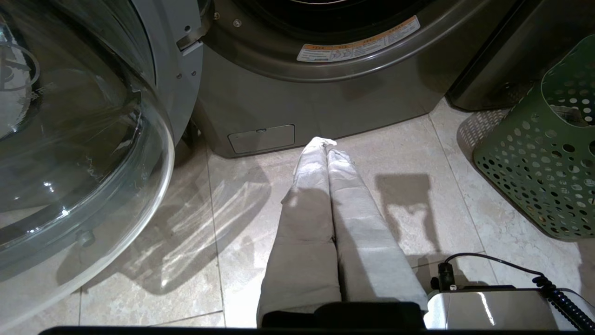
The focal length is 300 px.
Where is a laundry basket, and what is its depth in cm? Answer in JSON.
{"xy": [533, 156], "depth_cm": 62.1}
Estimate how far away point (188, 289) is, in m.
0.712
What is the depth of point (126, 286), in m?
0.713
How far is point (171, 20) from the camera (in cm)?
32.8
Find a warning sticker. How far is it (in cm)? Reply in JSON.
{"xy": [314, 54], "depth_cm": 55.7}
